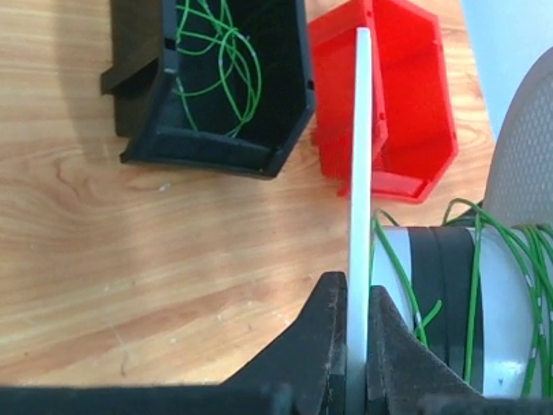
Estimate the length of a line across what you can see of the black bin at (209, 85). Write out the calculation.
Physical span ≈ 13.0 cm
Opposite edges: (113, 34), (306, 26)
Span in the image = √((306 - 113)² + (34 - 26)²) = 193 px
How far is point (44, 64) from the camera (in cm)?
35.4
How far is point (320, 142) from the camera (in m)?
0.524
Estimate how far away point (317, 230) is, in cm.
51.1
